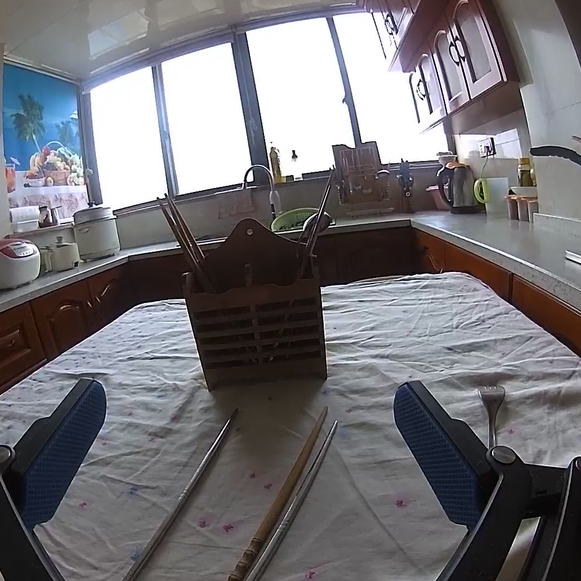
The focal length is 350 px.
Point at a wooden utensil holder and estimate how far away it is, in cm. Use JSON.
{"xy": [260, 331], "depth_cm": 37.8}
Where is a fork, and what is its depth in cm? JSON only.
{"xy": [491, 410], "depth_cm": 23.6}
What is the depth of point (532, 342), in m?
0.320
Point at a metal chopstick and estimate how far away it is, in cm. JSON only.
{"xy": [182, 497], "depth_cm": 22.4}
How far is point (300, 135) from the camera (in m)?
2.172
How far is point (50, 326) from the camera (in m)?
1.226
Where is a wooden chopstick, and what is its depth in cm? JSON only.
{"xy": [269, 514], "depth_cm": 19.9}
